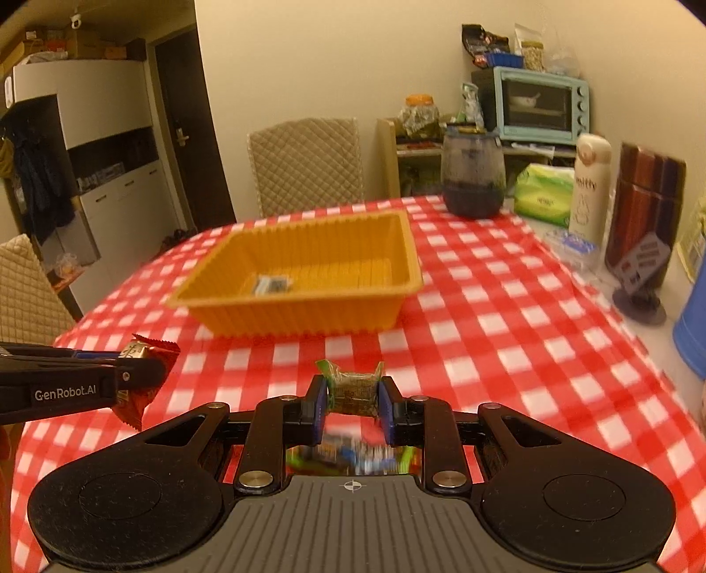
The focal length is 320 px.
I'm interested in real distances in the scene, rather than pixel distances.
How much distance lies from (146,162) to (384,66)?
8.063 feet

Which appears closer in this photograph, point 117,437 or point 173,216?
point 117,437

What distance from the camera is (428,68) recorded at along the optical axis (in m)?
1.14

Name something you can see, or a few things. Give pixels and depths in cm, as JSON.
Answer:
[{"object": "small greenish-brown candy", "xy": [353, 388], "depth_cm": 13.6}]

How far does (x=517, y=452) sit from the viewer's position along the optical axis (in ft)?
0.20

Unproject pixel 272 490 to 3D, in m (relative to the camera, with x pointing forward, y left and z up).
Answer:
(0.054, 0.015, -0.035)

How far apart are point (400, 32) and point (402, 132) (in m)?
0.51

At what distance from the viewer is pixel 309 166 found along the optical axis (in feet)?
3.87

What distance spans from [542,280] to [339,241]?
0.942 feet

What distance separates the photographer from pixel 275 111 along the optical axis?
1244mm

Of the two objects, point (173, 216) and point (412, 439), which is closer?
point (412, 439)

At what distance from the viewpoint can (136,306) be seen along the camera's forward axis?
18.35 inches

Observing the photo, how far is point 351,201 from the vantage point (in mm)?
1249

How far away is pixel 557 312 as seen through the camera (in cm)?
32.7

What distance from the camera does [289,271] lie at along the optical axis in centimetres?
48.3

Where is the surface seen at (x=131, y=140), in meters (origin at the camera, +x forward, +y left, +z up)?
(2.198, 1.988, 1.470)

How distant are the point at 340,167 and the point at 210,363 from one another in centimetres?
104.3

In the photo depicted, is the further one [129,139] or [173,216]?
[173,216]
